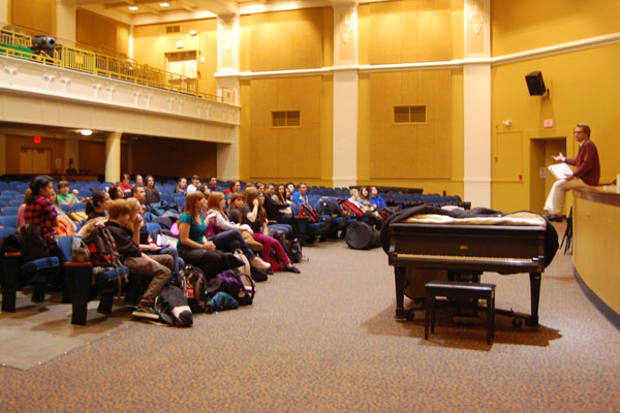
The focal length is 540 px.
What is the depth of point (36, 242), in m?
4.891
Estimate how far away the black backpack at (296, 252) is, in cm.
789.5
